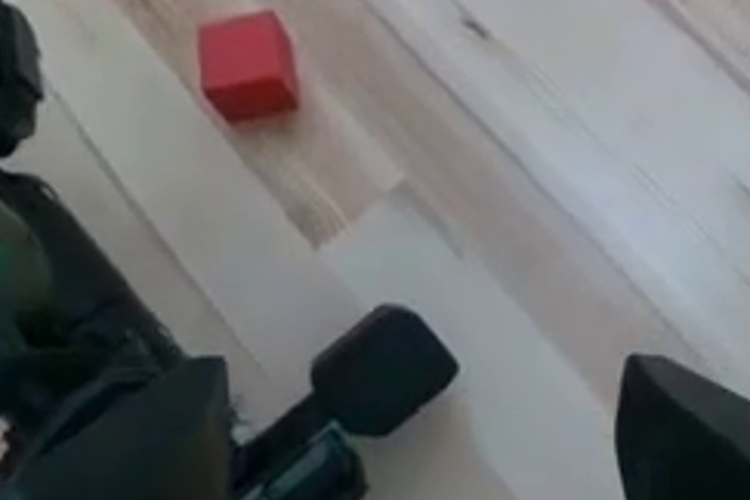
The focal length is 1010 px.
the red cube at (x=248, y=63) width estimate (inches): 1.4
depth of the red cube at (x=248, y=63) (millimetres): 375
